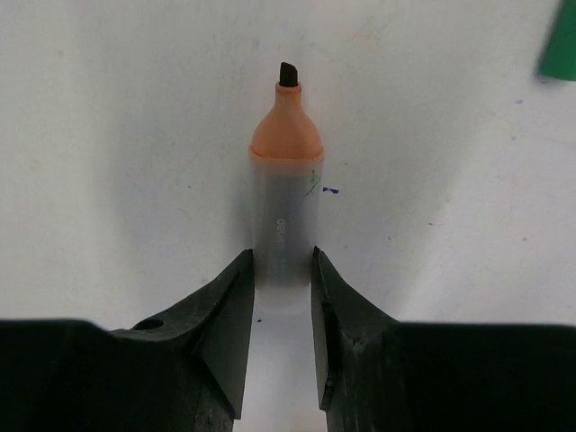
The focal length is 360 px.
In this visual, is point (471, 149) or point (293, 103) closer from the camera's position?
point (293, 103)

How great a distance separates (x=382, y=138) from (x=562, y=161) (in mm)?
73

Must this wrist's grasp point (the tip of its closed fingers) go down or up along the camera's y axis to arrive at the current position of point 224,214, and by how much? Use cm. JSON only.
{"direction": "up", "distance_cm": 1.8}

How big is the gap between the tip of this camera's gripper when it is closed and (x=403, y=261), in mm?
58

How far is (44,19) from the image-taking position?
0.109 metres

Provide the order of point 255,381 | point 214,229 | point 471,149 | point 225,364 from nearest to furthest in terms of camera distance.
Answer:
point 225,364, point 471,149, point 214,229, point 255,381

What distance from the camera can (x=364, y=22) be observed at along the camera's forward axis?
0.361 feet

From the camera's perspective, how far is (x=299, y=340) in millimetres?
196

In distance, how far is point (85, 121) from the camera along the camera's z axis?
12.7 centimetres

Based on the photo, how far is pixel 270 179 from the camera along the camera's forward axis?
108 mm

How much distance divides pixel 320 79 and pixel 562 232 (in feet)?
0.420

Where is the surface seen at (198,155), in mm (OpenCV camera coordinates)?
(-37, -22, 135)

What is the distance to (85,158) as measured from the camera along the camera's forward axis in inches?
5.32

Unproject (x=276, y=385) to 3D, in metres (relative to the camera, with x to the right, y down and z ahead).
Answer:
(-0.011, 0.107, 0.221)

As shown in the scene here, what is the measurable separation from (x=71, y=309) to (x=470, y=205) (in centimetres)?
19.9

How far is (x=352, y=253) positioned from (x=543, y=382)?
130 mm

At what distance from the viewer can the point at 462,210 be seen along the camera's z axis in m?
0.149

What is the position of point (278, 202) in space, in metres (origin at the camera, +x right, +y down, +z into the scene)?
(-0.005, -0.004, 0.112)

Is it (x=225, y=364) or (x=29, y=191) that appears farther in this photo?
(x=29, y=191)

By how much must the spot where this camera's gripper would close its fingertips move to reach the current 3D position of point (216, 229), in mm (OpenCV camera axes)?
(-29, -12, 4)

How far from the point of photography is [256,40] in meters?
0.113

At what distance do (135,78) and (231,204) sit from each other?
0.189 feet

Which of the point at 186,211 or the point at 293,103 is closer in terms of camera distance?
the point at 293,103

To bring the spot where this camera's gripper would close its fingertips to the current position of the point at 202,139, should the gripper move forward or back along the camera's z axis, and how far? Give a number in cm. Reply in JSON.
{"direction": "back", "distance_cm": 1.8}

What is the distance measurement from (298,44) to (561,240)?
14.4 centimetres

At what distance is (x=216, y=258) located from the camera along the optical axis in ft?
0.535

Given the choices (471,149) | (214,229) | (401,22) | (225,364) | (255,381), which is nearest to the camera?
(225,364)
